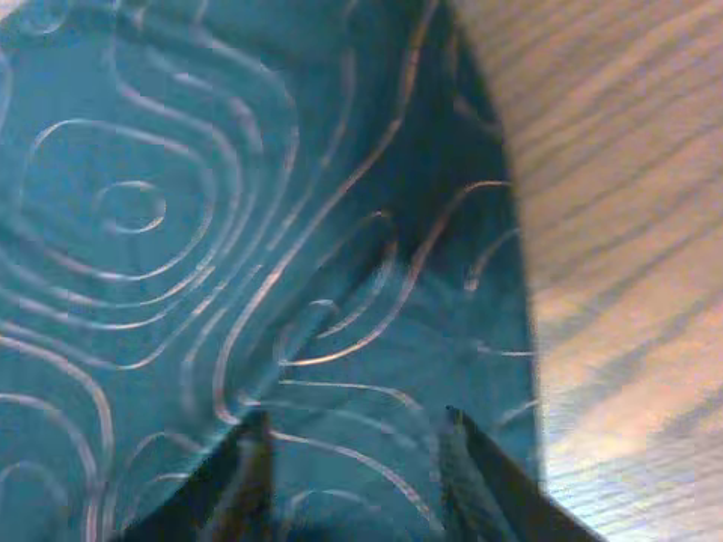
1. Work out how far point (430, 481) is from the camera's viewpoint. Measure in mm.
Around 167 millimeters.
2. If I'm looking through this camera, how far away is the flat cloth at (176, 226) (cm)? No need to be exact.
Around 19 centimeters.
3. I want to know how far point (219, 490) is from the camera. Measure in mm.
Around 63 millimeters.
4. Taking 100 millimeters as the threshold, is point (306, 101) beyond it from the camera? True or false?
True.
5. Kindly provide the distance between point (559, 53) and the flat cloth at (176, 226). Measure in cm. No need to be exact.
Around 15 centimeters.
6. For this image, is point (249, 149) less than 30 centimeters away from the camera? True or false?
True.
